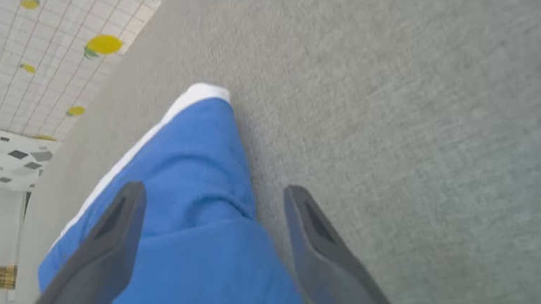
Is it more than 4 inches from the camera to the point at (217, 278)? (Y/N)
Y
Is it more than 13 inches from the camera to the point at (314, 35)? (Y/N)
N
Is it more than 30 inches from the camera to the point at (89, 175)? (Y/N)
N
Is it more than 2.4 inches from the camera to the point at (495, 279)? (Y/N)
Y
Is it more than 90 inches from the camera to the point at (103, 47)? (Y/N)
N
Is it more than 12 inches from the camera to the point at (411, 155)? (Y/N)
N
In this picture, how far from the camera is the point at (386, 121)?
6.0 inches
